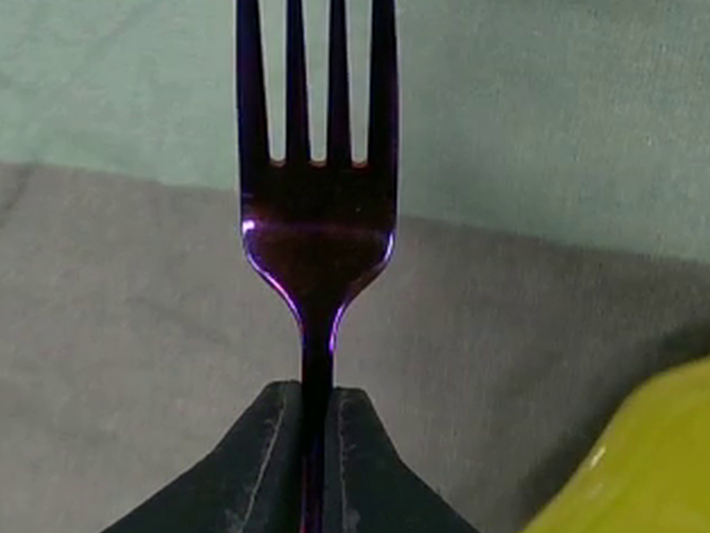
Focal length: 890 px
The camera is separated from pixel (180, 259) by 0.211 metres.
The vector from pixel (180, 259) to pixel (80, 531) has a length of 0.089 metres.
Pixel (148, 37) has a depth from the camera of 0.196 metres.
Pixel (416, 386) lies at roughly 0.203 metres from the camera.
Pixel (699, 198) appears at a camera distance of 0.176 metres.
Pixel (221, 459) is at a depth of 0.106 metres.
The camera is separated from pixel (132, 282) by 0.216 metres.
